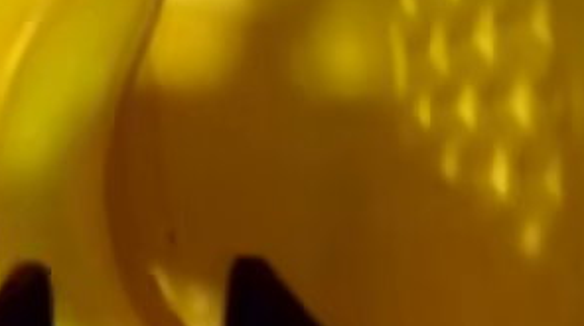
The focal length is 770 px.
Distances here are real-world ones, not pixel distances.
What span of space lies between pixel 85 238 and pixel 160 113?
0.039 m

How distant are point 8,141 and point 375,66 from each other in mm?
100

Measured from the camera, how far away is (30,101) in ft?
0.646

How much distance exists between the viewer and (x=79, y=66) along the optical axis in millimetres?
196

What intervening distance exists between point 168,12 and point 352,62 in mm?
50

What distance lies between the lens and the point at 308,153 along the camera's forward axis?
0.207 m

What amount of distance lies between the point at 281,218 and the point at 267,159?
17mm

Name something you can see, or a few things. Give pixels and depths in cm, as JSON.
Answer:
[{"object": "banana", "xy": [73, 145], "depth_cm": 19.8}]

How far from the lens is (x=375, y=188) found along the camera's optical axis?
204mm

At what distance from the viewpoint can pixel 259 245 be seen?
21.3 cm

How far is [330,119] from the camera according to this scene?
204mm

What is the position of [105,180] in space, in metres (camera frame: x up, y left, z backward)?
(-0.005, 0.051, -0.206)

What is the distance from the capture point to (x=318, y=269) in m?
0.214

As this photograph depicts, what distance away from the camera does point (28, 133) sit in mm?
197

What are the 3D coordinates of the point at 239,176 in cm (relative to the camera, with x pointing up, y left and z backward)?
(-0.4, 1.4, -21.0)
